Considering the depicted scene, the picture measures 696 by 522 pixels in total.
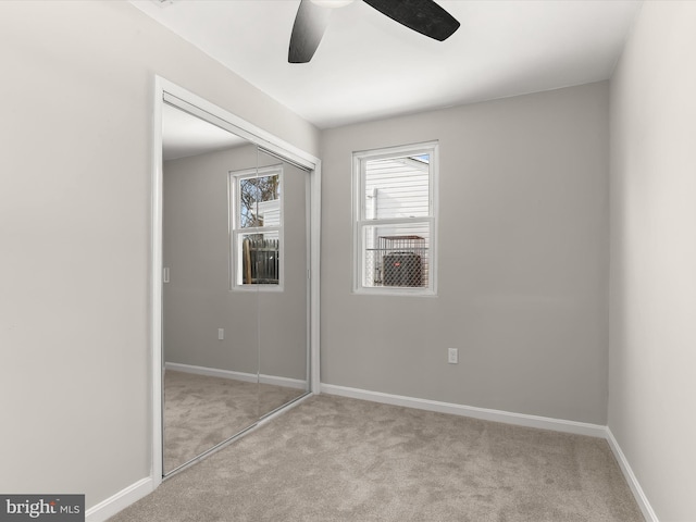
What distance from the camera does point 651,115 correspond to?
6.27 feet

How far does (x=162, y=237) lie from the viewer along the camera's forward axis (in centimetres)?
225

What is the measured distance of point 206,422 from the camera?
8.53 feet

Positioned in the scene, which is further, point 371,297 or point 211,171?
point 371,297

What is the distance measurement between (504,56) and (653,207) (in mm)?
1274

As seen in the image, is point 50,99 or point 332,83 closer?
point 50,99

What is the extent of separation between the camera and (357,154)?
3764 mm

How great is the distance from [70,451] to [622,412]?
9.51 feet

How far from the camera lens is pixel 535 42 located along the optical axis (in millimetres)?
2402

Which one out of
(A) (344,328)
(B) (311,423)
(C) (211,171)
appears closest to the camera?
(C) (211,171)

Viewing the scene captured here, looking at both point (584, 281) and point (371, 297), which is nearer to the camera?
point (584, 281)

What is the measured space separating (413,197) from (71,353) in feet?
8.78

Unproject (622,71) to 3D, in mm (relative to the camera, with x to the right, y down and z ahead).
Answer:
(1637, -1131, 2477)

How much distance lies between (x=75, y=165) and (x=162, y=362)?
107 centimetres

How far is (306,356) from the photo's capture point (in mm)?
3779

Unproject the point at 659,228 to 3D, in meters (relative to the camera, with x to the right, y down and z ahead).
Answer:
(1.36, -0.14, 1.81)

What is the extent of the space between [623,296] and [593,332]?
0.52m

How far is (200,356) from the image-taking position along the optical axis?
255 cm

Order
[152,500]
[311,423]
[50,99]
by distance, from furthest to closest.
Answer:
[311,423] > [152,500] > [50,99]

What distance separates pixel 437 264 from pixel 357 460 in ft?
5.30

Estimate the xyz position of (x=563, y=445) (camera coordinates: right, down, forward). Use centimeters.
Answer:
(142, 121, 274)

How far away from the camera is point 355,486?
223 cm

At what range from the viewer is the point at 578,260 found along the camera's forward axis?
9.57 ft
